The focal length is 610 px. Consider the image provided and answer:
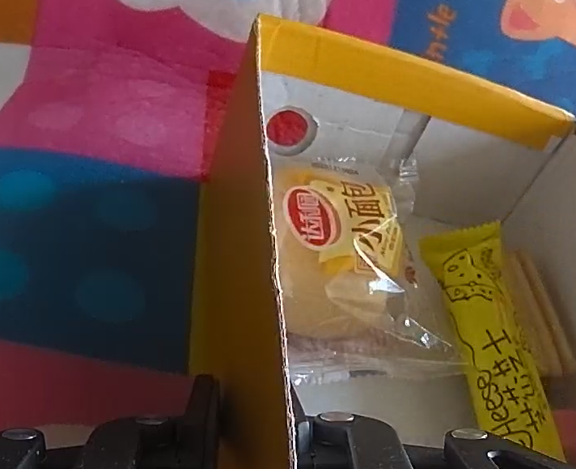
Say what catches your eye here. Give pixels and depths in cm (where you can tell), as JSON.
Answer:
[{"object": "wrapped small bread", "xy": [345, 238], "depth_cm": 21.5}, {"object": "yellow cardboard box", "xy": [244, 295]}, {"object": "yellow cheese snack bar", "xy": [491, 335], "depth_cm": 22.3}]

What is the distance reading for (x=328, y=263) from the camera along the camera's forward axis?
204 mm

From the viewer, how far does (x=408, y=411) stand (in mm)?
201

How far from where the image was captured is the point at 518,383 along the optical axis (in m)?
0.210

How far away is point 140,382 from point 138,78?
0.577 ft

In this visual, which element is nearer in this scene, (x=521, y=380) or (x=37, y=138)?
(x=521, y=380)

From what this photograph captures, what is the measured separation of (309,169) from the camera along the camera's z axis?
0.797ft

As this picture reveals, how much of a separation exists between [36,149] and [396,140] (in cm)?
15.1

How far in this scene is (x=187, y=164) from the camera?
257 mm

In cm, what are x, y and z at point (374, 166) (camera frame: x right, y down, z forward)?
(3.7, -2.9, 26.0)

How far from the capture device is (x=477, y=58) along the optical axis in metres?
0.349

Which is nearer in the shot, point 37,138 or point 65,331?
point 65,331

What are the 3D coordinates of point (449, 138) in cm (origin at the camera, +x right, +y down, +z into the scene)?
(6.9, -4.1, 25.4)

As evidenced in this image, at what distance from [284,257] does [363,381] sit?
0.049 m

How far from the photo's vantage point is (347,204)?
0.745ft

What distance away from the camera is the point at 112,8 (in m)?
0.303

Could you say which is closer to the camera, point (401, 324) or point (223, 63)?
point (401, 324)

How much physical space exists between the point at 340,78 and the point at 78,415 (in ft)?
0.513
